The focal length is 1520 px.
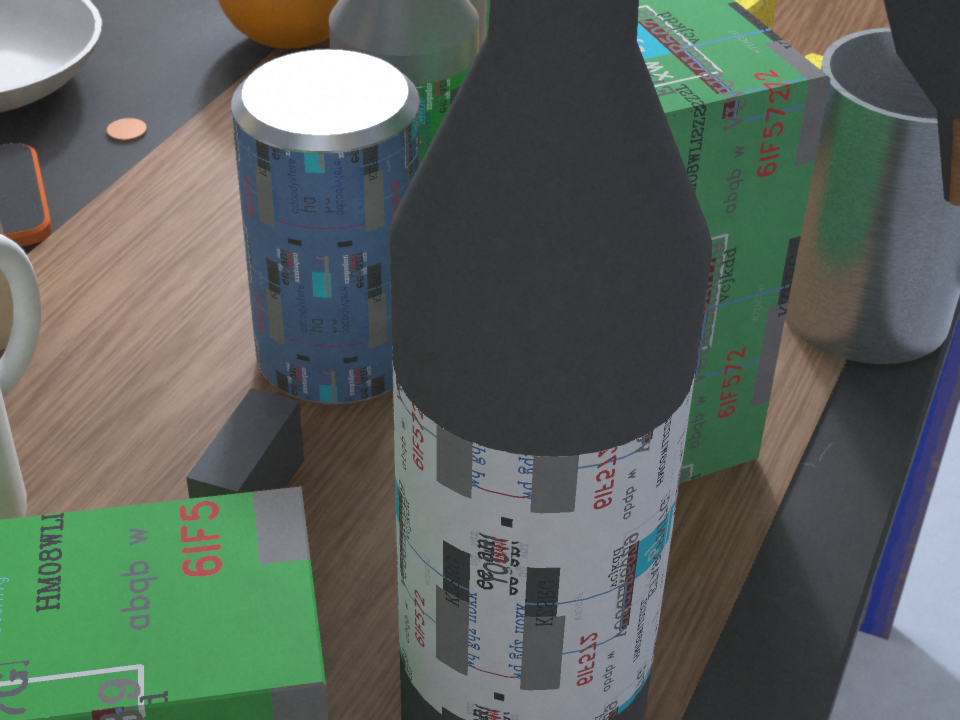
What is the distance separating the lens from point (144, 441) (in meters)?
0.571

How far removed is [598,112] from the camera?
0.317 metres

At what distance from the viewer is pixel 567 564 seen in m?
0.377

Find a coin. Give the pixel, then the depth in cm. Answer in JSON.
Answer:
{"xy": [126, 130], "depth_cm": 73.8}

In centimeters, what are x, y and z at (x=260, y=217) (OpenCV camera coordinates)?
(-7.8, -5.0, 53.8)

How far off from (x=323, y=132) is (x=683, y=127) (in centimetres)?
12.8

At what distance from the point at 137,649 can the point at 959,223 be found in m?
0.345

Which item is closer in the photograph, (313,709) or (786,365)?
(313,709)

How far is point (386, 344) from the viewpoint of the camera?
57.3 centimetres

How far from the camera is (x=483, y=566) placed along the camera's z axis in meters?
0.381

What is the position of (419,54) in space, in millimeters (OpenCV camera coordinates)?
(-24, -123, 609)

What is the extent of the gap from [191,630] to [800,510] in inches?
9.38

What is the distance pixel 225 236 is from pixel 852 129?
27.6cm

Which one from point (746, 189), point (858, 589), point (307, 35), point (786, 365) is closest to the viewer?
point (746, 189)

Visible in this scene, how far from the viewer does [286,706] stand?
0.409 metres

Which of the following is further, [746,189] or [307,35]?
[307,35]

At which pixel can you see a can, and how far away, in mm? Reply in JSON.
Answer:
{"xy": [323, 217], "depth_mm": 527}

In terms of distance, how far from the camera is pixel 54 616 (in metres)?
0.421

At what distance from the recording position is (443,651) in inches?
16.21
